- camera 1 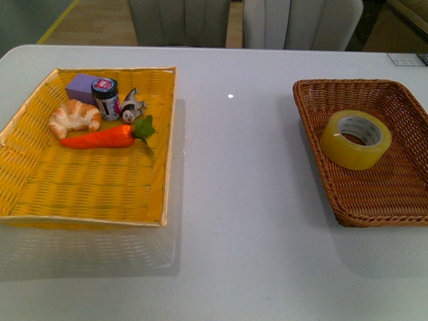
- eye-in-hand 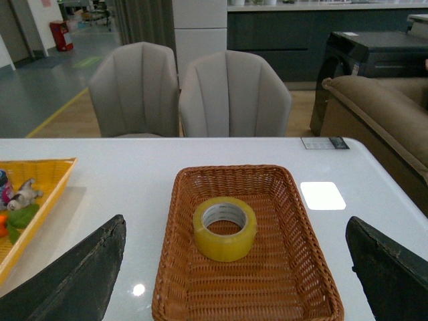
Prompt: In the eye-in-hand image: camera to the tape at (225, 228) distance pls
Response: The depth is 51.8 centimetres.

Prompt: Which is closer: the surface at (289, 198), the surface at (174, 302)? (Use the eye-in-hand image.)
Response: That's the surface at (174, 302).

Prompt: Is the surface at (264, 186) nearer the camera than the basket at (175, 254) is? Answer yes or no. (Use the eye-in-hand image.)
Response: no

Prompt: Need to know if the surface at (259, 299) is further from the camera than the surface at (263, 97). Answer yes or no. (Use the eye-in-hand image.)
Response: no

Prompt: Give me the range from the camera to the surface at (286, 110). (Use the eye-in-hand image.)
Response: Estimated at 105.5 centimetres.

